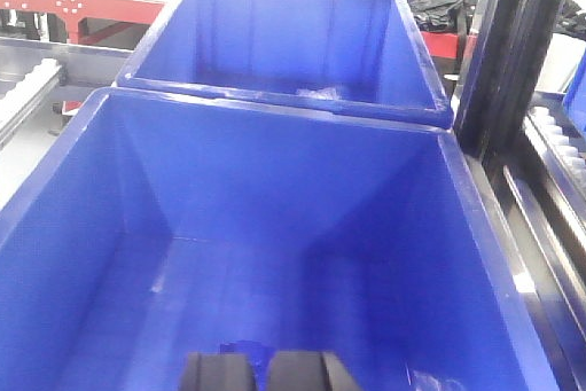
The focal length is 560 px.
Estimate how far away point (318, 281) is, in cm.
61.4
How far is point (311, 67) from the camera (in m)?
1.033
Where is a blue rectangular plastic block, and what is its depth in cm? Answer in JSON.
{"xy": [336, 49], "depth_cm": 101.4}
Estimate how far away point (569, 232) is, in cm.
74.0
